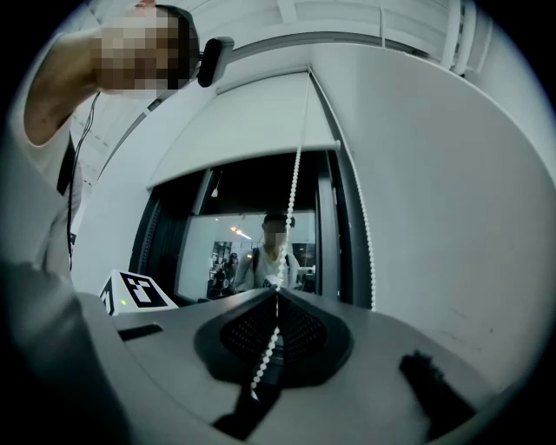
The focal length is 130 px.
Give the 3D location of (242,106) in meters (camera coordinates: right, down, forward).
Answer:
(-0.168, -0.538, 0.473)

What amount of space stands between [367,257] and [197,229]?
2.239 feet

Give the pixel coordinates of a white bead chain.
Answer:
[293, 195]

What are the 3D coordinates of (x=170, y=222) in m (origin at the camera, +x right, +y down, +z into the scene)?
(-0.508, -0.002, 0.511)

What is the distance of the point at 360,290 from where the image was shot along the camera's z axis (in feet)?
0.567

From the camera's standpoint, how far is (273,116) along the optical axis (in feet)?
1.230

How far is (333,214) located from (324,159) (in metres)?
0.162

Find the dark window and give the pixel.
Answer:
(253, 235)

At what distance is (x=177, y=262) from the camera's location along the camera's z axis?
528mm

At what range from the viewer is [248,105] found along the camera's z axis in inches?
18.32

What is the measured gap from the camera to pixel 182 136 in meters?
0.522

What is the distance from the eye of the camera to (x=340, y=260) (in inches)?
9.14

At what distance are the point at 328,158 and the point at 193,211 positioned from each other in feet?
2.212

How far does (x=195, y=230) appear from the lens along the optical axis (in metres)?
0.592

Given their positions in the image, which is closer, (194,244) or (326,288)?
(326,288)

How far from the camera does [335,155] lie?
0.279 m

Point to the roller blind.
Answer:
(244,131)

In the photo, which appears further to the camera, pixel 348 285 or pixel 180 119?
pixel 180 119

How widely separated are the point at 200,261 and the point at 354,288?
0.600 metres

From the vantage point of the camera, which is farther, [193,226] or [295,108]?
[193,226]
